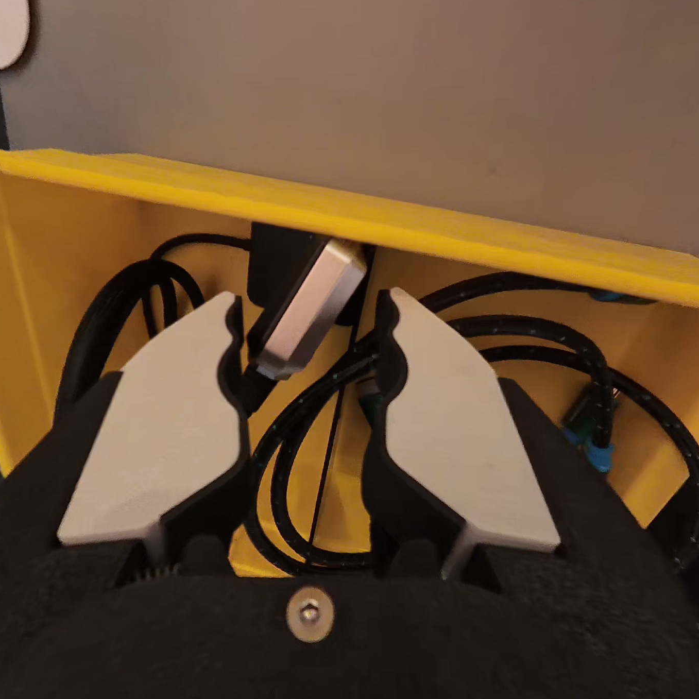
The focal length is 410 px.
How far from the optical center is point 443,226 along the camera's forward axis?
12.3 centimetres

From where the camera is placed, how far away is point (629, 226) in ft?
0.62

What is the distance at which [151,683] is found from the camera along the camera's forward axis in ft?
0.15

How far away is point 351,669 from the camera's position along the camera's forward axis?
4.8 cm

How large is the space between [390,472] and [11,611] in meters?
0.06

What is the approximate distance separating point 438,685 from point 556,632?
0.63 inches

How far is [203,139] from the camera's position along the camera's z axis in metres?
0.19

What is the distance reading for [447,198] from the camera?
0.19 meters

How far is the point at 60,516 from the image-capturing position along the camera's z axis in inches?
2.42

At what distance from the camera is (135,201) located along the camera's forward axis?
0.21 meters

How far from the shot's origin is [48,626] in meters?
0.05

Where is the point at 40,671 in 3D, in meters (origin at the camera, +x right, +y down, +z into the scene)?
(-0.033, 0.034, 0.044)

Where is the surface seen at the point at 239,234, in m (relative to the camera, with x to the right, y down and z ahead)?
(-0.059, -0.061, 0.209)

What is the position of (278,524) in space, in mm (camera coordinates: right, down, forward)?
(-31, 71, 174)
